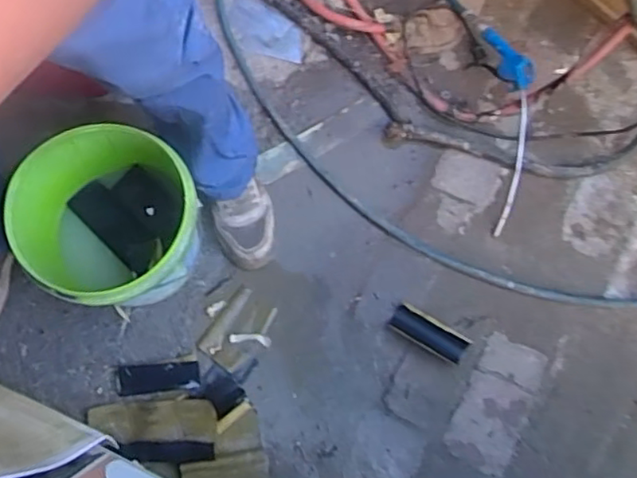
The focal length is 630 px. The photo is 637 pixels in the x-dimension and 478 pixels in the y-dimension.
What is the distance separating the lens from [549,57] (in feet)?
3.96

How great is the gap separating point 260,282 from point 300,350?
13.8 centimetres

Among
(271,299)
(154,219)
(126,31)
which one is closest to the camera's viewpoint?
(126,31)

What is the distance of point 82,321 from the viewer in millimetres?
1061

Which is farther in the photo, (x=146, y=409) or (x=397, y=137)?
(x=397, y=137)

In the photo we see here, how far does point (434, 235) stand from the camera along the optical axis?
1.14 m

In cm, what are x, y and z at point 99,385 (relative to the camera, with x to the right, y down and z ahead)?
(-37.0, 24.6, 103.7)

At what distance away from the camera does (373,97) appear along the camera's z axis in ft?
3.94

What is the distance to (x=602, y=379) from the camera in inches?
42.14

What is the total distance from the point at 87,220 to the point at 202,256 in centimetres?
20.7

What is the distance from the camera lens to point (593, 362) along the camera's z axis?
3.540 ft

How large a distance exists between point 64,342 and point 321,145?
581 millimetres

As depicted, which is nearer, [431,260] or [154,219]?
[154,219]

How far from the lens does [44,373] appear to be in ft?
3.40

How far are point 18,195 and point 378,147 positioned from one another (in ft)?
2.07

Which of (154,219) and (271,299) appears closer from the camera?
(154,219)

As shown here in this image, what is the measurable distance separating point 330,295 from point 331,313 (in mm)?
32

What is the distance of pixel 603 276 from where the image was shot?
3.713 ft

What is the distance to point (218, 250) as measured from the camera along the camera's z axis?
112.0 cm

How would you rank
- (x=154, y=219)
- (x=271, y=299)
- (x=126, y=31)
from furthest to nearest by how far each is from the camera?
(x=271, y=299)
(x=154, y=219)
(x=126, y=31)

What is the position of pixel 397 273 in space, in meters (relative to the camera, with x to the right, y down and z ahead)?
(0.139, 0.061, 1.110)

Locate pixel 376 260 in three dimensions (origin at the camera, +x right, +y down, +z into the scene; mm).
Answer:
(102, 37, 1118)

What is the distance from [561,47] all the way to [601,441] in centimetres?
74.7
